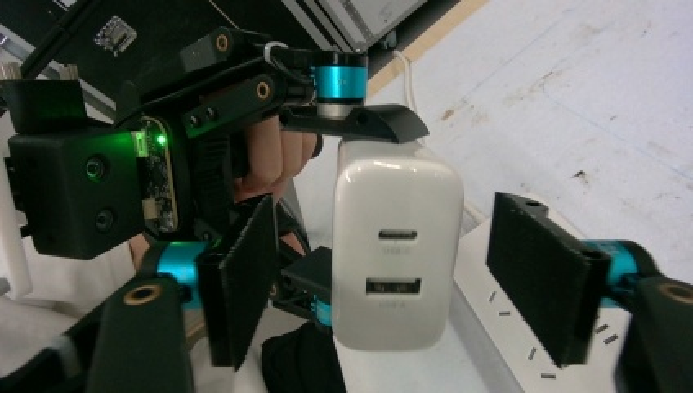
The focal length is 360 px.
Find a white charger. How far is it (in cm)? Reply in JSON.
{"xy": [397, 190], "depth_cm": 8.9}
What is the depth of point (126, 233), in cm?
14.3
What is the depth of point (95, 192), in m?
0.127
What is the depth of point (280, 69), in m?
0.119
